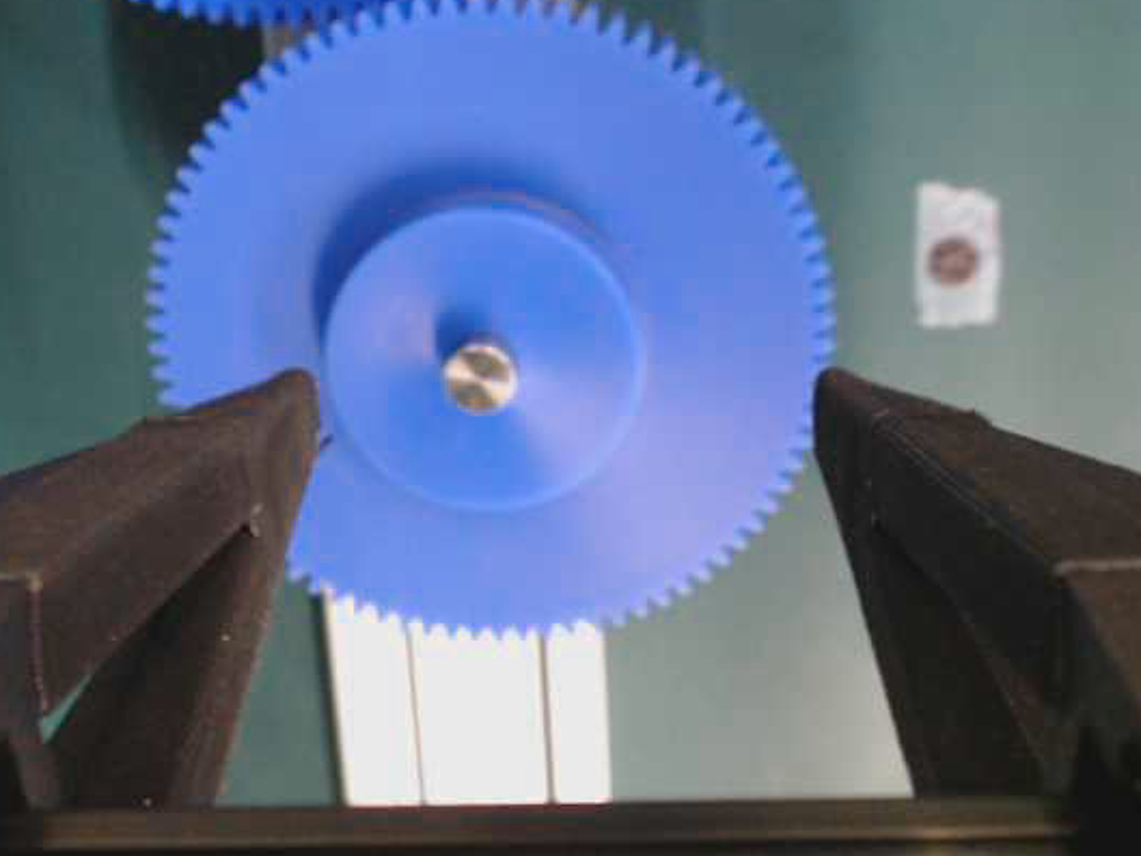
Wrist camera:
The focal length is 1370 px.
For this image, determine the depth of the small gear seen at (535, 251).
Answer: 23.5 cm
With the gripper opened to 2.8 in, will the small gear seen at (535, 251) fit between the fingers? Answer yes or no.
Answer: No
